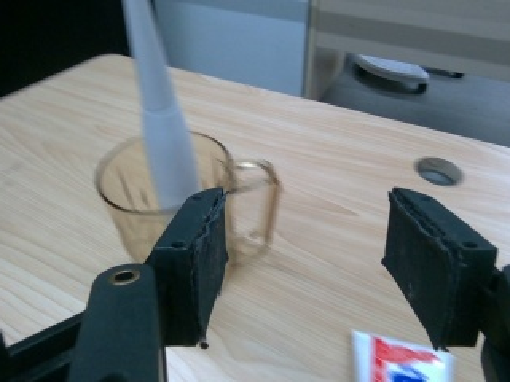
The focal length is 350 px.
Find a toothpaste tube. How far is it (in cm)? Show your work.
Location: (389, 360)
Endpoints: (354, 356), (453, 356)
Size in the image = 453 - 354 = 99 px
Actual size ~ 6.2 cm
Depth = focal length * actual size / size in the image = 350 * 6.2 / 99 = 21.9 cm
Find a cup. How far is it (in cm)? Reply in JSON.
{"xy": [131, 179], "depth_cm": 22.0}
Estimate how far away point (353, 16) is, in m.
1.294
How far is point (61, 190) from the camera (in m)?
0.333
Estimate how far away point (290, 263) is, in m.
0.277
